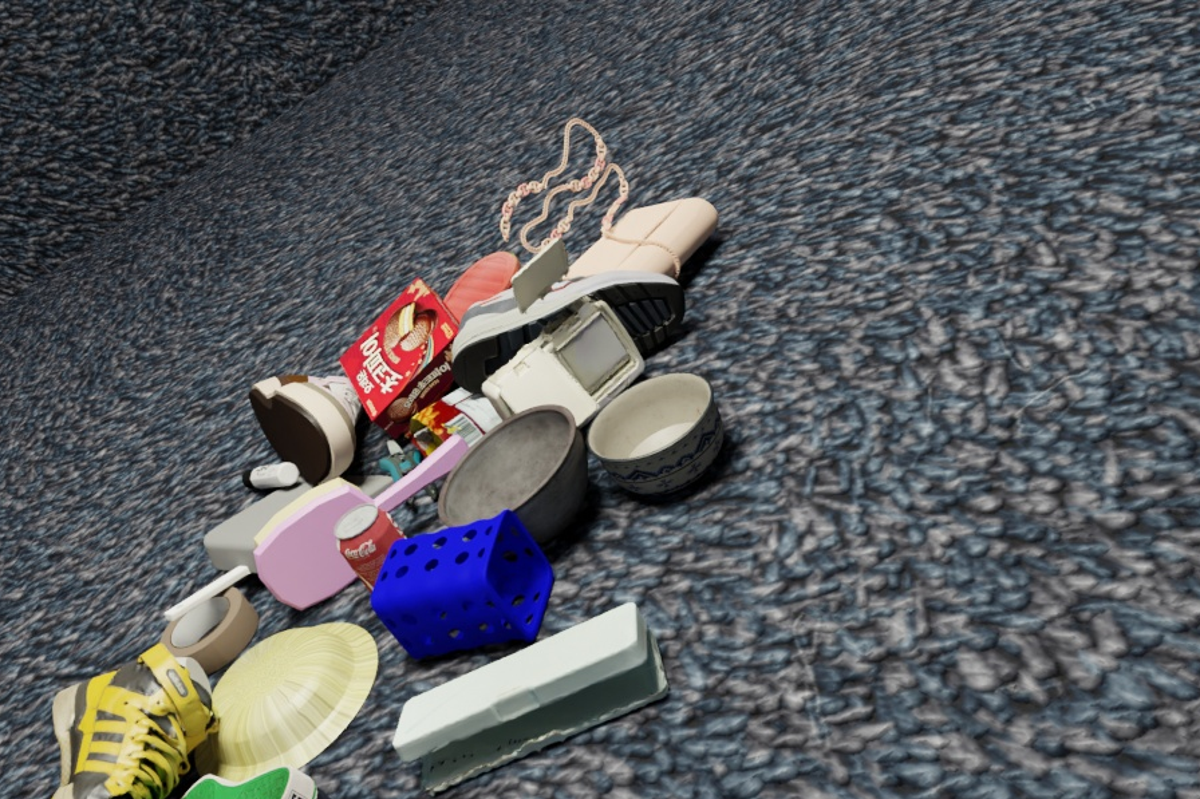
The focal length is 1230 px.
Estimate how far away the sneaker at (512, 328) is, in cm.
123.8
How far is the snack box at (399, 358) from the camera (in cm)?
135.5
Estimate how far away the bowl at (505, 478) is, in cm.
106.9
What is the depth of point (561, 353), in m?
1.085
